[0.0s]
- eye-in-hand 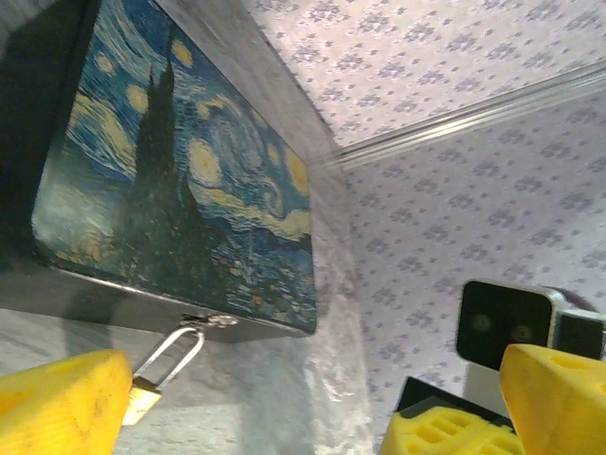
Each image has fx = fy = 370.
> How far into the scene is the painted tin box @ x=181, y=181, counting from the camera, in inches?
about 8.3 inches
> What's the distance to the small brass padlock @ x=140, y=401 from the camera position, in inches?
about 8.9 inches
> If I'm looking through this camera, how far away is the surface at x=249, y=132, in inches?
about 11.6 inches
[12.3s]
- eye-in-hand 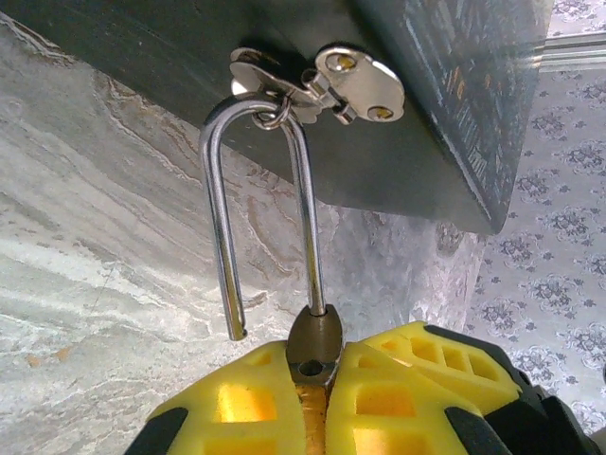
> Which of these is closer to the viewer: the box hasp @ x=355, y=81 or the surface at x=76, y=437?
the box hasp @ x=355, y=81
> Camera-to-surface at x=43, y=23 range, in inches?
about 3.3 inches
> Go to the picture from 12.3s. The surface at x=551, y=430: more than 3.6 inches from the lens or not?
yes
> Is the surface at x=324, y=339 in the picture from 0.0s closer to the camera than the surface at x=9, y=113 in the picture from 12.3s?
no
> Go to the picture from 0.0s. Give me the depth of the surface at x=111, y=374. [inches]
about 3.4 inches
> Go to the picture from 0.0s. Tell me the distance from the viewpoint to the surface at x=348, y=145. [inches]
about 36.5 inches
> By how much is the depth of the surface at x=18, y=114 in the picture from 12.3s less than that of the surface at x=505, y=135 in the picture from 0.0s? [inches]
27.7 inches
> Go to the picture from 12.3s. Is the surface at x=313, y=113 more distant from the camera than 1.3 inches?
yes
